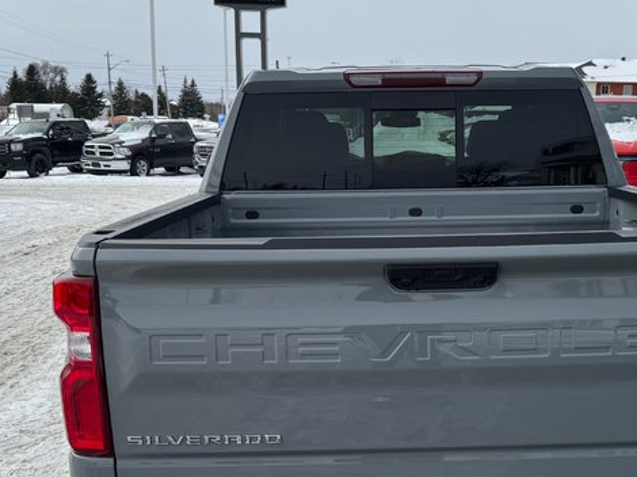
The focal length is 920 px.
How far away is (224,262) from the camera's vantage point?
2.41 metres

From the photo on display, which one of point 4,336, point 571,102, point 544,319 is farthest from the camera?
point 4,336

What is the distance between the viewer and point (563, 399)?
95.0 inches

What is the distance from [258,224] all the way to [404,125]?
2.73 feet

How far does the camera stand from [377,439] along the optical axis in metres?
2.47

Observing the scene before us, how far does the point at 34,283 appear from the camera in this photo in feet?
35.9

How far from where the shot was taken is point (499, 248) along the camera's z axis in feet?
7.89

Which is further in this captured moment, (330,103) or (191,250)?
(330,103)

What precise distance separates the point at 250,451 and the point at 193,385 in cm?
24

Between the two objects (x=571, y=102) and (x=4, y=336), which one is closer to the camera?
(x=571, y=102)

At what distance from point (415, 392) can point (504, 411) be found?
0.25m

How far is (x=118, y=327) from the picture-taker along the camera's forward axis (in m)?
2.47

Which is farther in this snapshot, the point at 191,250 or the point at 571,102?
the point at 571,102

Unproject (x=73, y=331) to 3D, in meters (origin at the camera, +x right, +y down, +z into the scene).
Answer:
(-0.64, 0.25, 2.52)

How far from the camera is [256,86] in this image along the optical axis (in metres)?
4.42

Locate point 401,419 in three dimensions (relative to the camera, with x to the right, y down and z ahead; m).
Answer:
(0.23, 0.49, 2.45)

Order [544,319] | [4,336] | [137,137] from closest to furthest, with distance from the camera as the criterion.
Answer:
[544,319] → [4,336] → [137,137]

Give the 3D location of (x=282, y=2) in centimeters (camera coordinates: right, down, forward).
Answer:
(-103, -730, 2977)

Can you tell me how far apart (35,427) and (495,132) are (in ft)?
11.2

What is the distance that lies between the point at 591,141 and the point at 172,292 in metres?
2.61

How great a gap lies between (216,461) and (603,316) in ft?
3.68

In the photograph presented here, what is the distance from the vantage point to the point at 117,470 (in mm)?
2533

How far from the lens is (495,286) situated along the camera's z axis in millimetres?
2419
